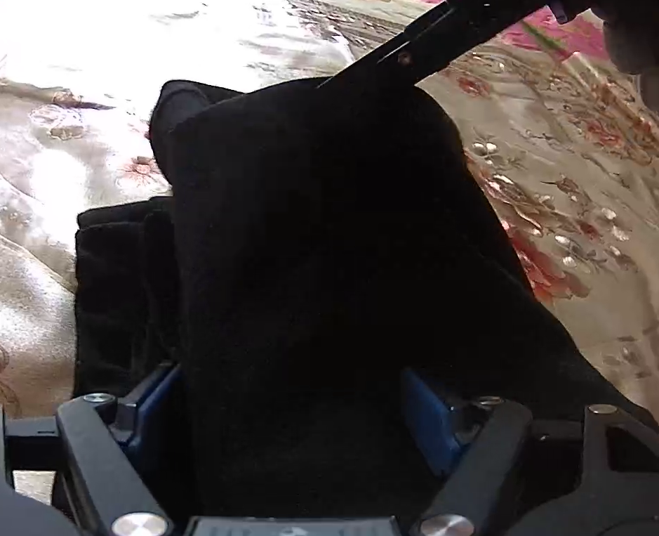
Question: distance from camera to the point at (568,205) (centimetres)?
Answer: approximately 49.5 centimetres

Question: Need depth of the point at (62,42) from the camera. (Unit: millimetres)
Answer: approximately 396 millimetres

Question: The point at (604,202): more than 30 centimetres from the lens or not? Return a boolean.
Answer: true

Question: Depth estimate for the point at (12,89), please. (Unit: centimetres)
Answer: approximately 31.0 centimetres

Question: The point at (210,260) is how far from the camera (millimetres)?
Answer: approximately 168 millimetres

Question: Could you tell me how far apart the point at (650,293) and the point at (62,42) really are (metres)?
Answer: approximately 0.579 metres

